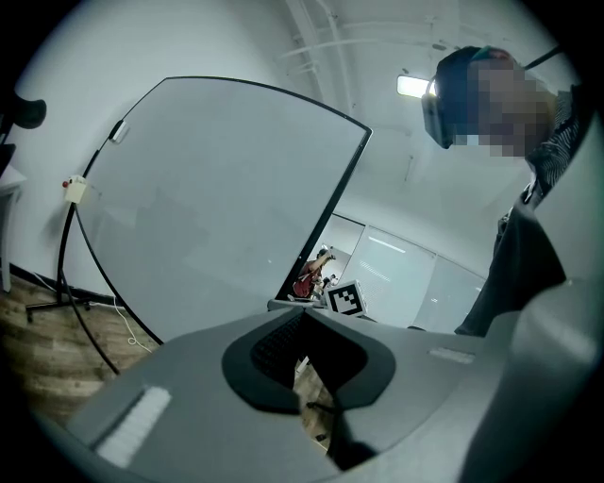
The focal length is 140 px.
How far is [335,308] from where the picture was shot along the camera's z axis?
0.775ft

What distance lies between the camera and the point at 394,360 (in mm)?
49

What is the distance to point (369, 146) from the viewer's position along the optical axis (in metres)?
2.598

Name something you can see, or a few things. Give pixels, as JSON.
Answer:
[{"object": "whiteboard", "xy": [208, 208]}]

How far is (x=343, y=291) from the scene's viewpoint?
247 millimetres
